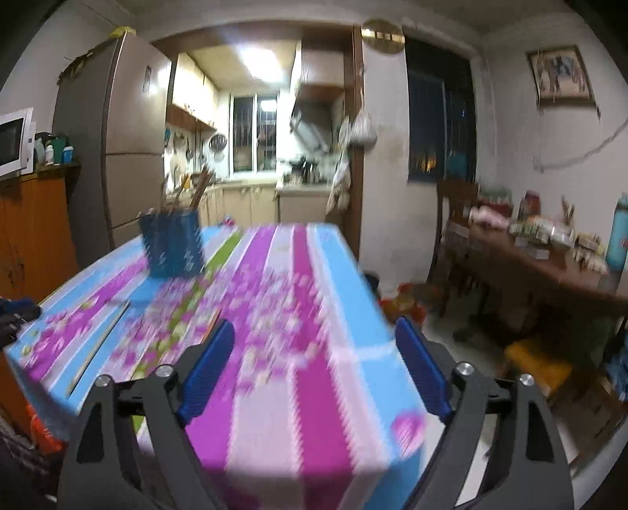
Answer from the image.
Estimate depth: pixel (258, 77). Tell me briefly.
Estimated at 101.0 in.
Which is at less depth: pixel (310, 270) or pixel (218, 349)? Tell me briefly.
Pixel (218, 349) sits closer.
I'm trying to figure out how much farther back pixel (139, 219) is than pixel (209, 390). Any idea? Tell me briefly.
My estimate is 12.3 in.
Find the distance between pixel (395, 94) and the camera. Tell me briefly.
Roughly 53.7 in.
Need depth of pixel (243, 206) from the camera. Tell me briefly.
About 124.6 in.
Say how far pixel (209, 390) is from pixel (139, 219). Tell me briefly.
It comes to 18.4 in.
